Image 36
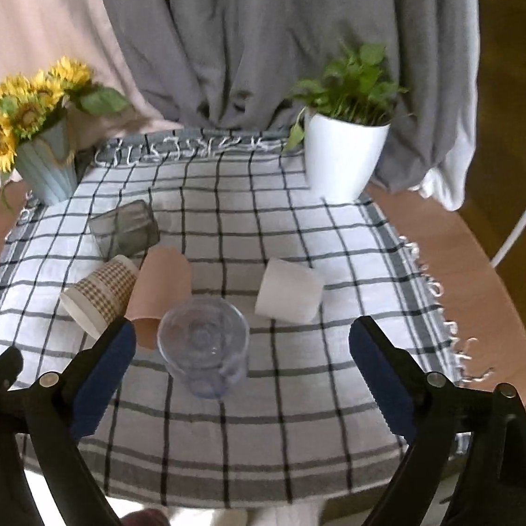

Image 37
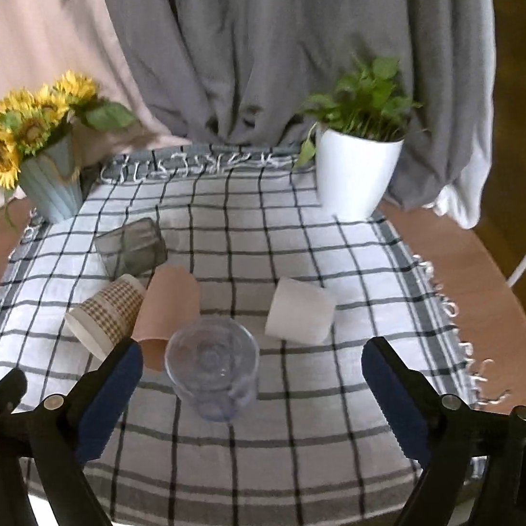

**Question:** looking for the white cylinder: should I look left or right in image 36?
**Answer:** Right.

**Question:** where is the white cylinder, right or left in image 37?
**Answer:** Right.

